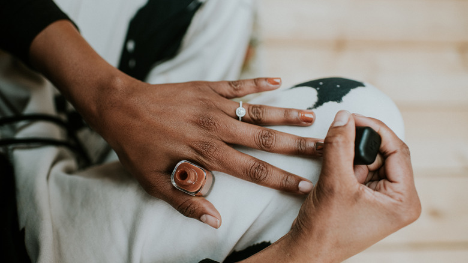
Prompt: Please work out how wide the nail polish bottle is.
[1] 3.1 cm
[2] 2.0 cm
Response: [1]

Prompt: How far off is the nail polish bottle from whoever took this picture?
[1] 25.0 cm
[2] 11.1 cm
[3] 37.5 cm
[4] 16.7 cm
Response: [1]

